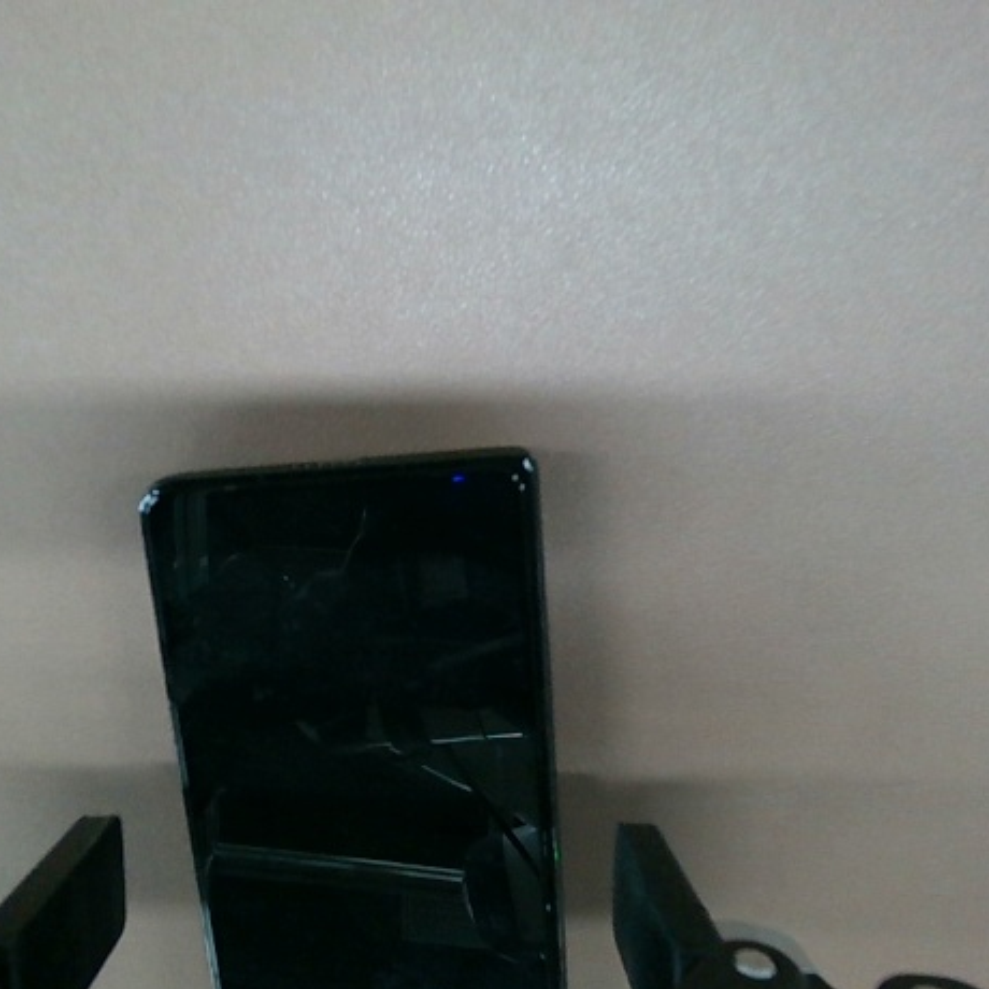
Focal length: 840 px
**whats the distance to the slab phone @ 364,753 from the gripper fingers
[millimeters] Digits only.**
33

